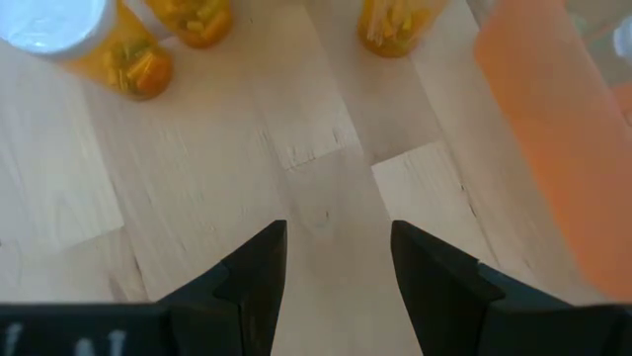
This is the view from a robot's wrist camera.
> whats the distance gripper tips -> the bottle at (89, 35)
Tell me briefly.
0.119 m, roughly.
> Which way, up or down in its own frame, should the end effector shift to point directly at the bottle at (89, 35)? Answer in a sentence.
Shift up.
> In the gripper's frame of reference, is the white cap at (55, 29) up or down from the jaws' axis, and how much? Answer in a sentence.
You'd move 0.066 m up.
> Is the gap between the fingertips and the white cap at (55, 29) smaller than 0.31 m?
Yep
